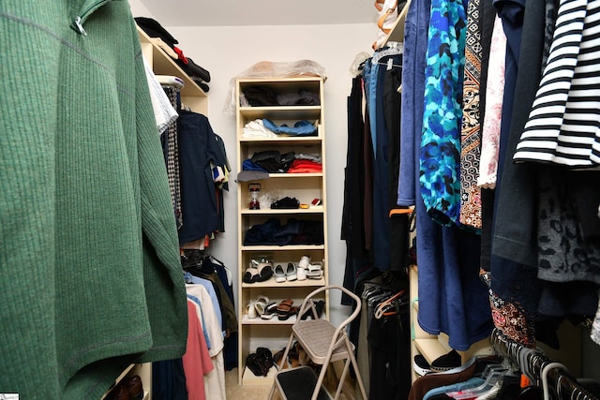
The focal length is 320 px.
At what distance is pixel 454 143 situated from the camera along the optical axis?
76cm

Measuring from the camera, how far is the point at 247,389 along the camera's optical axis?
208 cm

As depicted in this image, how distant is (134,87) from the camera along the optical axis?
622mm

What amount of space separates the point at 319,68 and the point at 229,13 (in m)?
0.77

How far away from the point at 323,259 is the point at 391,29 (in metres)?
1.46

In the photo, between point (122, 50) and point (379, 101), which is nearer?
point (122, 50)

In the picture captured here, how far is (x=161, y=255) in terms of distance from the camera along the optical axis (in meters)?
0.60

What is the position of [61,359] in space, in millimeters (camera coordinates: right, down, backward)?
(-339, 227, -453)

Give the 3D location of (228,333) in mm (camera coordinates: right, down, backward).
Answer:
(-475, 882, -2111)

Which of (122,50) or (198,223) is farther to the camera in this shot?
(198,223)

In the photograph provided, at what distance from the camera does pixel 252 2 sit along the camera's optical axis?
2.11 m

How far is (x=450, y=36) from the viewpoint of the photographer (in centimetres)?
78

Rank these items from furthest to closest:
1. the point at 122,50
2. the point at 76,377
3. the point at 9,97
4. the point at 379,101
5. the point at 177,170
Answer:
the point at 177,170
the point at 379,101
the point at 122,50
the point at 76,377
the point at 9,97

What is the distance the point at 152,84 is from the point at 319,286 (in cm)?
178

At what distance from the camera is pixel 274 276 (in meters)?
2.24

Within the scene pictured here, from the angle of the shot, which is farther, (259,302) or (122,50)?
(259,302)

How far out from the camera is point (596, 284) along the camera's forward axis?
42 cm

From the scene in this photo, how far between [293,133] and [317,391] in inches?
59.2

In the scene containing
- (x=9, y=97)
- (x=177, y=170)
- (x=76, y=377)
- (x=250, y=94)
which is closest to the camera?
(x=9, y=97)

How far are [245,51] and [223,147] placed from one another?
787 millimetres

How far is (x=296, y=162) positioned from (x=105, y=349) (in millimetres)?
1851

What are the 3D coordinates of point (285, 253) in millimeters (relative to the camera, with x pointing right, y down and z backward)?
(-111, 408, -2434)

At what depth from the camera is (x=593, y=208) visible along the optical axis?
0.41 metres
